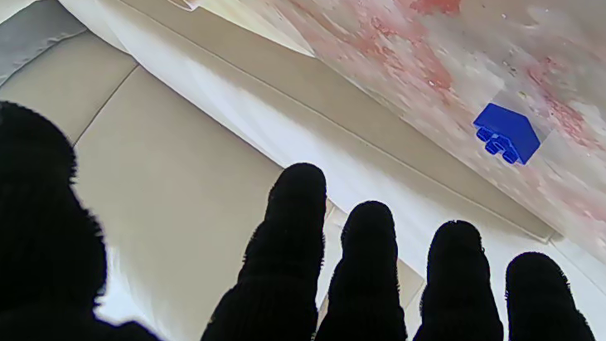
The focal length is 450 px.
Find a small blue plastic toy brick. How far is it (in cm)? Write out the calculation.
Location: (502, 126)
Edges: (475, 119), (537, 149)
Size in pixels = √((537 - 475)² + (149 - 119)²) = 69 px
Actual size ≈ 4.3 cm
Depth = focal length · actual size / size in pixels = 450 · 4.3 / 69 = 28.0 cm
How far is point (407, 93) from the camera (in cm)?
41.1
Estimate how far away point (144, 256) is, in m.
0.52
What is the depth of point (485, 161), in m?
0.41
